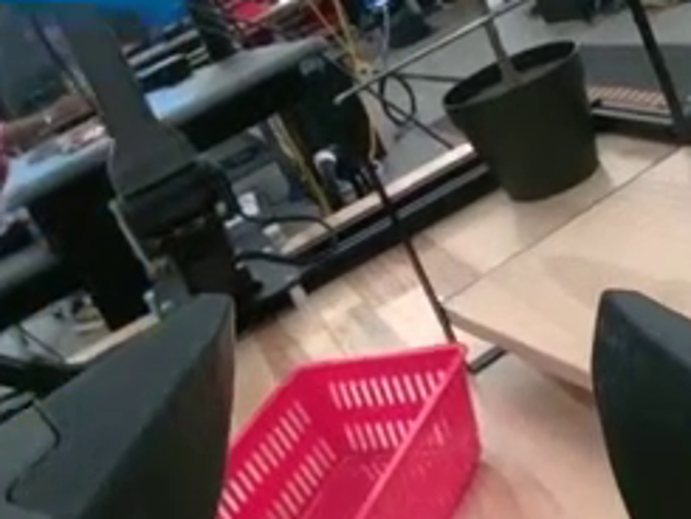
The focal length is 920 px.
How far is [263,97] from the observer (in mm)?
1259

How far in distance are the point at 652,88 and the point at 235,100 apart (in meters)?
0.64

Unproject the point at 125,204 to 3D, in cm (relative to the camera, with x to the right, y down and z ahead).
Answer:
(-17.6, -4.5, 73.5)

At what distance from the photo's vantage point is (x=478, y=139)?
0.75 meters

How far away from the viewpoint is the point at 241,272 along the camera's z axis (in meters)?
0.80

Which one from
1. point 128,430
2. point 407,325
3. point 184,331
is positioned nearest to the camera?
point 128,430

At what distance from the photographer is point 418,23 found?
3.74 metres

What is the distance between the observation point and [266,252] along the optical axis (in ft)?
2.84

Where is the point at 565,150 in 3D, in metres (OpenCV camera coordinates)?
(0.174, -0.087, 0.726)

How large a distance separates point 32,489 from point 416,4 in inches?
151.50

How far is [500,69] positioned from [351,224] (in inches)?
7.98

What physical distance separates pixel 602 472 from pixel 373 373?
0.437 feet

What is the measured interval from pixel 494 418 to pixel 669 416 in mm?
408

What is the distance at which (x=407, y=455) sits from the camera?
40.2 centimetres

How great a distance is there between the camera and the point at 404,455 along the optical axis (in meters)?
0.40

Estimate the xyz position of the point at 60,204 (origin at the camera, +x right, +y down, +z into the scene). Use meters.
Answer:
(-0.329, -0.065, 1.056)

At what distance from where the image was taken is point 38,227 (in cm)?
108.1

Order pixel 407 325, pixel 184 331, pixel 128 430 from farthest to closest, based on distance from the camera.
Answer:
1. pixel 407 325
2. pixel 184 331
3. pixel 128 430

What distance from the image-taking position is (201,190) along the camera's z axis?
0.75 m

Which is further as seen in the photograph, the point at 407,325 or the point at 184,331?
the point at 407,325

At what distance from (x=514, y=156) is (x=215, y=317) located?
0.66 meters
